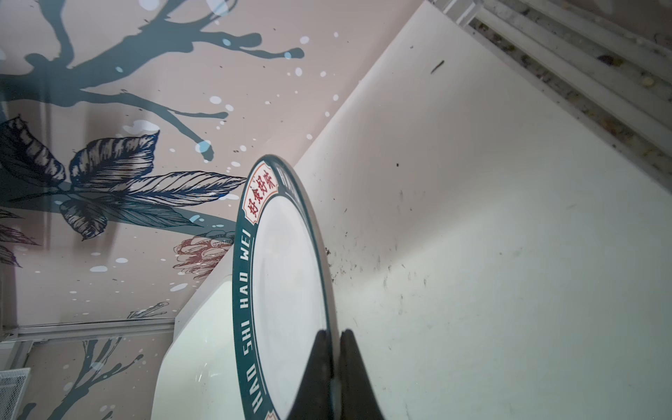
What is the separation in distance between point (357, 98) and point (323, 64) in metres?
0.065

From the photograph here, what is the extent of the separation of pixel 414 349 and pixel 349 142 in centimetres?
24.8

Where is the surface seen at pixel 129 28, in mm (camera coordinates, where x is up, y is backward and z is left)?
(184, -260, 227)

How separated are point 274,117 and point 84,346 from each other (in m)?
0.947

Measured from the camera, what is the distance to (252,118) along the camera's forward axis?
37.6 centimetres

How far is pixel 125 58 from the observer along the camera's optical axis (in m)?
0.279

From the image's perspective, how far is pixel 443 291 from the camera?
0.205 m

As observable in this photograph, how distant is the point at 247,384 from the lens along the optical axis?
0.183 metres

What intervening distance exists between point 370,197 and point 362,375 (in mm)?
229

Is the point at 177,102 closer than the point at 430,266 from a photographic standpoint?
No

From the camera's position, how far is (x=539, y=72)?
204 mm

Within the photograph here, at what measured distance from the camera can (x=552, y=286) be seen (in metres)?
0.156

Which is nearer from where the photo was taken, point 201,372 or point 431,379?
point 431,379

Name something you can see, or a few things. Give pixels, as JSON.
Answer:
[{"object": "lettered-ring plate", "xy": [287, 291]}]

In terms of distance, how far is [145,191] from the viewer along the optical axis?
17.12 inches

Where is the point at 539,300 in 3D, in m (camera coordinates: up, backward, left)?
(-0.059, -0.159, -0.139)

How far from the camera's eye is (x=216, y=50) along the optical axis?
29.4 centimetres

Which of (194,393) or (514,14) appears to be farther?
(194,393)
